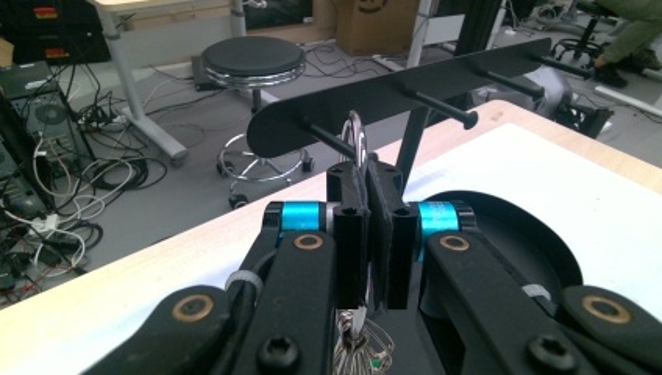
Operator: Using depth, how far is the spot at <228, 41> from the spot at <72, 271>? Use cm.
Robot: 84.5
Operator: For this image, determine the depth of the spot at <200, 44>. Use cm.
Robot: 153.9
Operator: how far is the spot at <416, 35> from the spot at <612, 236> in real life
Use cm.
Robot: 195.3
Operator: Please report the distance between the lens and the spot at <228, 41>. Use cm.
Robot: 107.3
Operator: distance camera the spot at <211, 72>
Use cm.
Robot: 95.1
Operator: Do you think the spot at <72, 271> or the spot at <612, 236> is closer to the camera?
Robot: spot at <612, 236>
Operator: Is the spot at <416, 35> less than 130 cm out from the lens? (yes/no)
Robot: no
